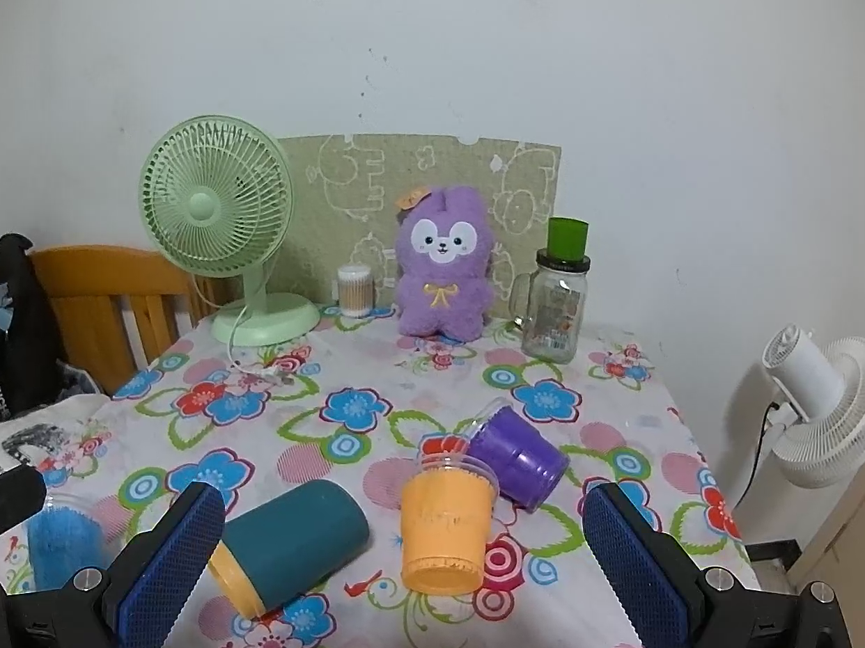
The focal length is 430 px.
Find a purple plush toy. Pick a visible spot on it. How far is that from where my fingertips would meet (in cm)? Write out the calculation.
Where the fingertips would meet: pixel (407, 482), depth ≈ 12.9 cm
Purple plush toy: pixel (443, 243), depth ≈ 56.9 cm
Ahead = object depth − fingertip depth = 56.9 − 12.9 = 44.0 cm
Right of the fingertips ≈ 5.3 cm
Down from the fingertips ≈ -20.0 cm
Straight-line distance = √(ahead² + right² + down²) = √(44.0² + 5.3² + (-20.0)²) = 48.6 cm
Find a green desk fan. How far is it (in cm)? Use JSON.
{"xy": [216, 184], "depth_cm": 44.3}
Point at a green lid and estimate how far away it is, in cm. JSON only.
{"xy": [567, 234], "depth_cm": 48.1}
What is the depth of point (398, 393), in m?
0.488
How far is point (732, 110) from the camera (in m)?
0.447
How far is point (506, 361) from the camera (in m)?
0.557
